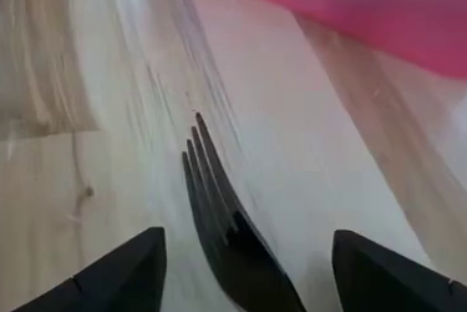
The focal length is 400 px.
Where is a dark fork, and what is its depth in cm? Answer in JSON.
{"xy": [252, 277], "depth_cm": 10.7}
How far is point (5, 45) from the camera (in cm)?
14.4
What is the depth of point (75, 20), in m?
0.156
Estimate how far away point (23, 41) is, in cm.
14.6
